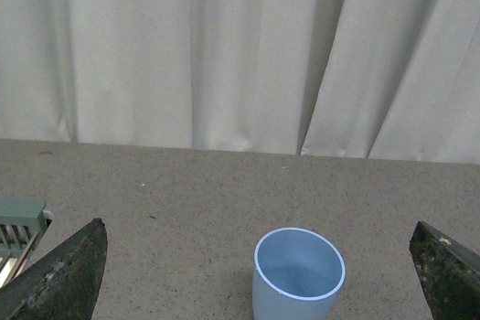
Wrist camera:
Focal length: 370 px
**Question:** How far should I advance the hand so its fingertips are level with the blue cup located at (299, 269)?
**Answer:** Looks like 19.0 cm.

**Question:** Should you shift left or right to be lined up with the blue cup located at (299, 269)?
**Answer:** Right, that's it.

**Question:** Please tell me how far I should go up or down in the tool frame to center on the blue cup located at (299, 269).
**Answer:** Go 20.6 cm down.

